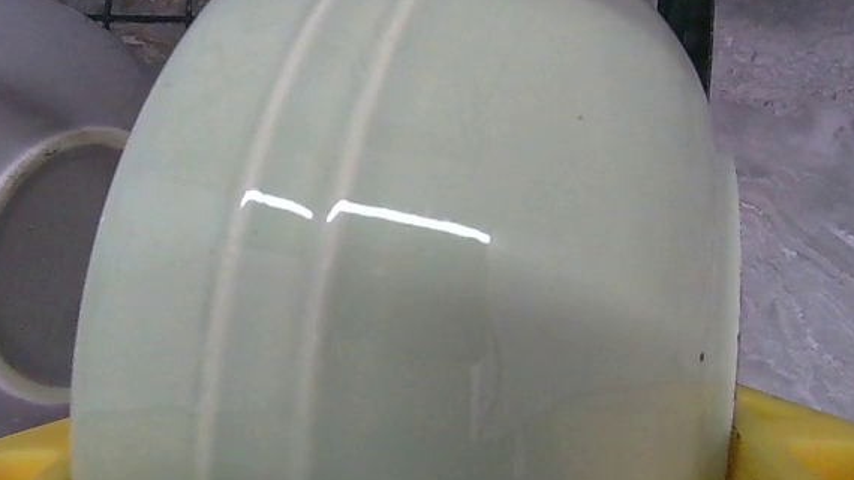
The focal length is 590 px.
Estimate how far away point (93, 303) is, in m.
0.068
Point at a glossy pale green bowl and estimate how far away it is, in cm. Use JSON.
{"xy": [411, 296], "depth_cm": 6.0}
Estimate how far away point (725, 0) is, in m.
0.215
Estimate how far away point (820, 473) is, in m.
0.069
